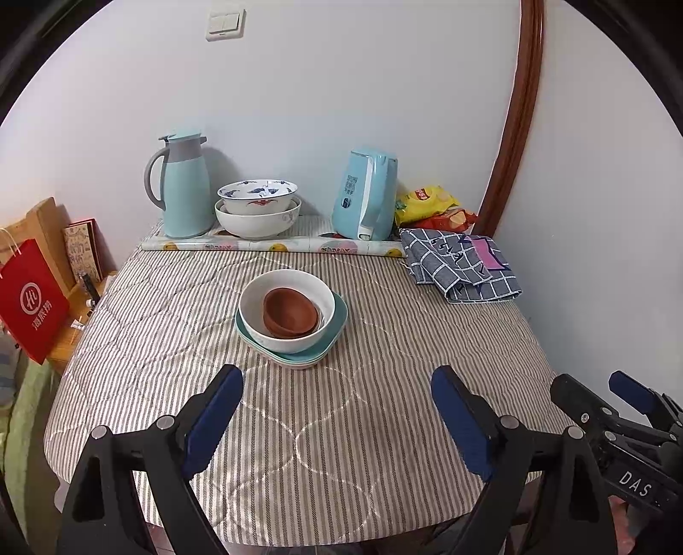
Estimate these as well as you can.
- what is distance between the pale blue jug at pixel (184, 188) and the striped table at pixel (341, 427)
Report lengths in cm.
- About 54.0 centimetres
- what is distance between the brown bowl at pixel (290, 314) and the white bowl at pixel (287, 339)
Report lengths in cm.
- About 4.0 centimetres
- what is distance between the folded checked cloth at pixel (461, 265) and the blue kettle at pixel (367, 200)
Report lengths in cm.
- About 24.5 centimetres
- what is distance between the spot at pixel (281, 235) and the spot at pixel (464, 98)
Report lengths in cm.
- About 62.3 centimetres
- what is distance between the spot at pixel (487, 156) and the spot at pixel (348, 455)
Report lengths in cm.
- About 82.9 centimetres
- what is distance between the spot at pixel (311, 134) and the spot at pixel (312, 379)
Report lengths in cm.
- About 54.8 centimetres
